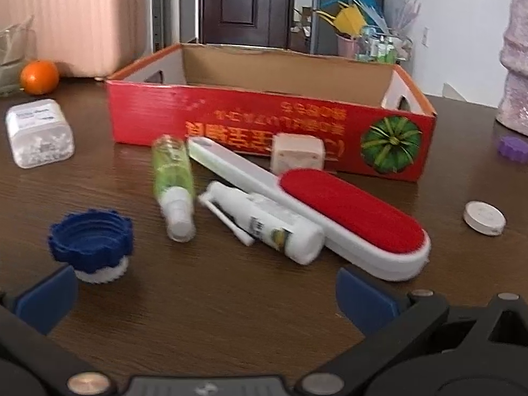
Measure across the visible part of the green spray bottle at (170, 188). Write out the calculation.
Real size: about 3.2 cm
Endpoints: (153, 191), (194, 186)
Apparent size = sqrt((194 - 153)^2 + (191 - 186)^2) = 41 px
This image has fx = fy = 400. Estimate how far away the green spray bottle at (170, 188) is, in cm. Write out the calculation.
Distance = focal length * real size / apparent size = 400 * 3.2 / 41 = 31.2 cm
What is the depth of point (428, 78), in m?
1.638
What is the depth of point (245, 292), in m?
0.240
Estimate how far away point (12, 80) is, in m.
0.609
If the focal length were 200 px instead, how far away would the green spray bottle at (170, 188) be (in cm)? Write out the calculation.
Distance = focal length * real size / apparent size = 200 * 3.2 / 41 = 15.6 cm
